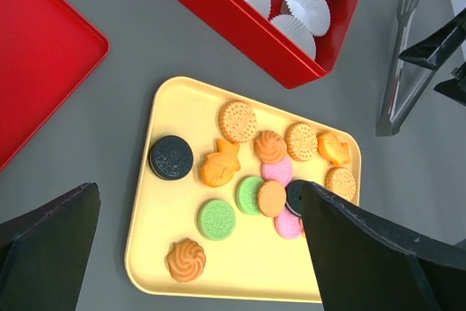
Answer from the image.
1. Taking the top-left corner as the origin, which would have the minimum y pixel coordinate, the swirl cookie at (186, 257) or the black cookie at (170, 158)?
the black cookie
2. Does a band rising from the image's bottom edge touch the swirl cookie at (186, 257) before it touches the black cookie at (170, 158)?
yes
